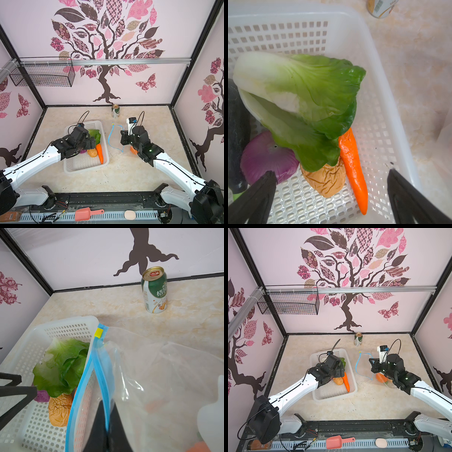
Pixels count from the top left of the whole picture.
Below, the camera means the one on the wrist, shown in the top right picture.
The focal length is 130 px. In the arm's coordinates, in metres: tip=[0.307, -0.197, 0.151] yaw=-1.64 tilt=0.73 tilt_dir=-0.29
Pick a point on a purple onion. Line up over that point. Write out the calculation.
Purple onion: pixel (265, 156)
Spot straight below the gripper: (319, 164)
Error right in the image ≈ -0.065 m
Error up in the image ≈ 0.009 m
Image right, in the arm's axes = (cos(yaw), sin(yaw)) = (cos(-1.64), sin(-1.64)) = (-0.069, -0.998)
Image up, in the arm's axes = (-sin(yaw), cos(yaw)) = (0.998, -0.069)
Move = error right × image right + error up × image up = -0.065 × (-0.069, -0.998) + 0.009 × (0.998, -0.069) = (0.013, 0.064) m
Goal = tip + move = (0.307, -0.197) + (0.013, 0.064) = (0.320, -0.133) m
Length of the move = √(0.013² + 0.064²) = 0.065 m
Lined up before the move (within 0.02 m)? 0.065 ≥ 0.02, so no
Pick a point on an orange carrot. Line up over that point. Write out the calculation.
Orange carrot: pixel (352, 165)
Spot straight below the gripper: (319, 164)
Error right in the image ≈ 0.060 m
Error up in the image ≈ -0.010 m
Image right, in the arm's axes = (cos(yaw), sin(yaw)) = (cos(-1.64), sin(-1.64)) = (-0.069, -0.998)
Image up, in the arm's axes = (-sin(yaw), cos(yaw)) = (0.998, -0.069)
Move = error right × image right + error up × image up = 0.060 × (-0.069, -0.998) + (-0.010) × (0.998, -0.069) = (-0.014, -0.059) m
Goal = tip + move = (0.307, -0.197) + (-0.014, -0.059) = (0.293, -0.256) m
Length of the move = √((-0.014)² + (-0.059)²) = 0.061 m
Lined up before the move (within 0.02 m)? 0.061 ≥ 0.02, so no
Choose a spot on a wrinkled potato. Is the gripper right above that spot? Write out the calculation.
Wrinkled potato: pixel (327, 180)
Spot straight below the gripper: (319, 164)
Error right in the image ≈ 0.015 m
Error up in the image ≈ -0.024 m
Image right, in the arm's axes = (cos(yaw), sin(yaw)) = (cos(-1.64), sin(-1.64)) = (-0.069, -0.998)
Image up, in the arm's axes = (-sin(yaw), cos(yaw)) = (0.998, -0.069)
Move = error right × image right + error up × image up = 0.015 × (-0.069, -0.998) + (-0.024) × (0.998, -0.069) = (-0.025, -0.013) m
Goal = tip + move = (0.307, -0.197) + (-0.025, -0.013) = (0.282, -0.210) m
Length of the move = √((-0.025)² + (-0.013)²) = 0.028 m
Lined up (within 0.02 m)? 0.028 ≥ 0.02, so no
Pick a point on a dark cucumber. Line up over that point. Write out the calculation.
Dark cucumber: pixel (232, 126)
Spot straight below the gripper: (319, 164)
Error right in the image ≈ -0.120 m
Error up in the image ≈ 0.045 m
Image right, in the arm's axes = (cos(yaw), sin(yaw)) = (cos(-1.64), sin(-1.64)) = (-0.069, -0.998)
Image up, in the arm's axes = (-sin(yaw), cos(yaw)) = (0.998, -0.069)
Move = error right × image right + error up × image up = -0.120 × (-0.069, -0.998) + 0.045 × (0.998, -0.069) = (0.053, 0.117) m
Goal = tip + move = (0.307, -0.197) + (0.053, 0.117) = (0.360, -0.080) m
Length of the move = √(0.053² + 0.117²) = 0.128 m
Lined up before the move (within 0.02 m)? 0.128 ≥ 0.02, so no
